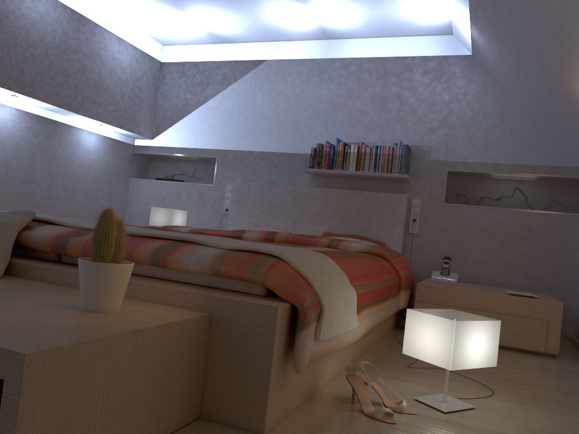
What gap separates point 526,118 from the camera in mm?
3987

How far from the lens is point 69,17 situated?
414cm

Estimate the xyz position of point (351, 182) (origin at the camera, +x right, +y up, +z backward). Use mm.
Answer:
(552, 305, -4472)

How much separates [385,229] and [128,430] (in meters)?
3.31

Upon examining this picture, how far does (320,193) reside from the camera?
4460mm

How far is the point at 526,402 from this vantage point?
200 centimetres

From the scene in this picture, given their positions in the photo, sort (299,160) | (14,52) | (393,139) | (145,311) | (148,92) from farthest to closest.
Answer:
(148,92), (299,160), (393,139), (14,52), (145,311)

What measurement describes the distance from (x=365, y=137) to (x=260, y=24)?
1378 mm

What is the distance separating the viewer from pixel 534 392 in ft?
7.09

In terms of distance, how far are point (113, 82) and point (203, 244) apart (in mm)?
3480

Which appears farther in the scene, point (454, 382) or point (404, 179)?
point (404, 179)

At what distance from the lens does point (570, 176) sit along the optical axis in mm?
3847

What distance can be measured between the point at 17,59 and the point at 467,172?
3598mm

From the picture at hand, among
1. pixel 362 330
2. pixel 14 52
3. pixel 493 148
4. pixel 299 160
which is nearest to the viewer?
pixel 362 330

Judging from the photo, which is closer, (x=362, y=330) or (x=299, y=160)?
(x=362, y=330)

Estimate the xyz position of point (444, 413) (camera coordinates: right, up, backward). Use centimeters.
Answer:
(54, -69, -175)

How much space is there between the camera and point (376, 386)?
178 cm

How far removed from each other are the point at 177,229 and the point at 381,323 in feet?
5.57

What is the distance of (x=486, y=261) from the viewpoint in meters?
4.02

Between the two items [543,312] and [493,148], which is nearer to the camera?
[543,312]

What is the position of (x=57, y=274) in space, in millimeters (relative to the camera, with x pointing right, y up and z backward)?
(-782, -194, -1693)

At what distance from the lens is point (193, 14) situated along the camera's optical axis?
443cm

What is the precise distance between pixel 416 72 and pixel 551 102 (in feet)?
4.26
